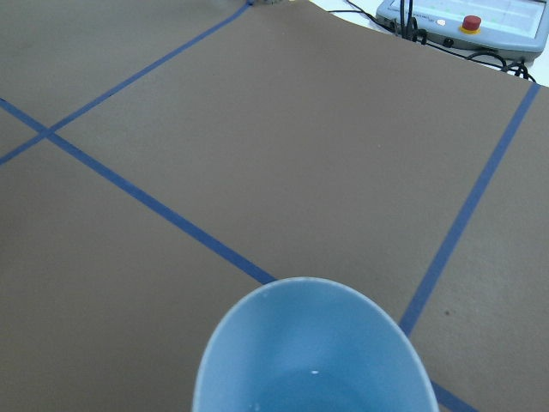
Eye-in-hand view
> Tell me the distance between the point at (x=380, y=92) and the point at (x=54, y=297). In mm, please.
389mm.
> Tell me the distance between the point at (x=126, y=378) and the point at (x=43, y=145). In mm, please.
249mm.
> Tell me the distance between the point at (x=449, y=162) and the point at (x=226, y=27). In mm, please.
336mm.
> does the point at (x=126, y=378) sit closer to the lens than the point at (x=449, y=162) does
Yep.
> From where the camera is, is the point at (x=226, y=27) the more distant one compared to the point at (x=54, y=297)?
Yep.
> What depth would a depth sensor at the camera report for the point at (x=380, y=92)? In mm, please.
463mm.
